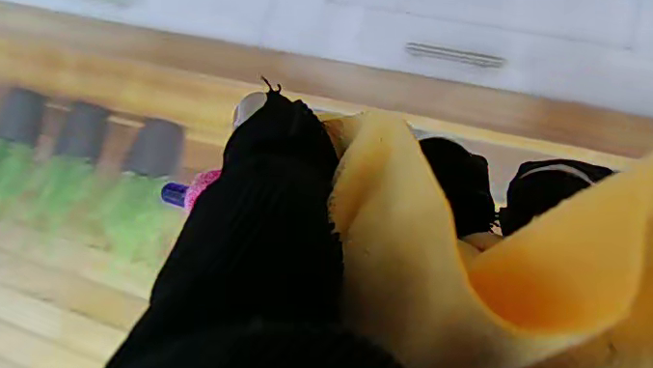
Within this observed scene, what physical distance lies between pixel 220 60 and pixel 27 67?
0.685 feet

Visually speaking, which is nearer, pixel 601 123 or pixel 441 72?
pixel 601 123

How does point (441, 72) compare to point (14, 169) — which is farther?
point (14, 169)

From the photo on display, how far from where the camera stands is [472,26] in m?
0.396

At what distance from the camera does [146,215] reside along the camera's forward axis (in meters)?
0.484

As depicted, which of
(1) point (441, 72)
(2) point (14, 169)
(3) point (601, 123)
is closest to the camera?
(3) point (601, 123)

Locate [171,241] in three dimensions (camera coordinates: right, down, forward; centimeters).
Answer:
(-12.3, 4.6, 46.9)

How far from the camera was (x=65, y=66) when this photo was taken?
545 mm

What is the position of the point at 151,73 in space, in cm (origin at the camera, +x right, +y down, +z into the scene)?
(-15.2, -10.0, 50.4)

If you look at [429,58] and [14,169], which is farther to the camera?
[14,169]

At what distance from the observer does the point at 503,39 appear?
38.7cm

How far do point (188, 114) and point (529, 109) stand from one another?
0.951 ft

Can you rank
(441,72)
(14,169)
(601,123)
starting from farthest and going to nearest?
(14,169)
(441,72)
(601,123)

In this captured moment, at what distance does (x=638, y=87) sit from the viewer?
13.72 inches

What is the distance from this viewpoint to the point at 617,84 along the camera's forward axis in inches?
13.94

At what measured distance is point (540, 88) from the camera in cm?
37.5

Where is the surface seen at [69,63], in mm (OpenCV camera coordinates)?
(-236, -115, 542)

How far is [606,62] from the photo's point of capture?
1.174ft

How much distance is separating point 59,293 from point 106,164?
0.115 metres

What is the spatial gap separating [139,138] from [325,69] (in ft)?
0.589

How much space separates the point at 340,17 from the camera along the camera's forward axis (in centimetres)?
43.9

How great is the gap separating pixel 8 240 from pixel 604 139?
1.724 ft

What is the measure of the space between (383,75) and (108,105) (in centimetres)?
26.0
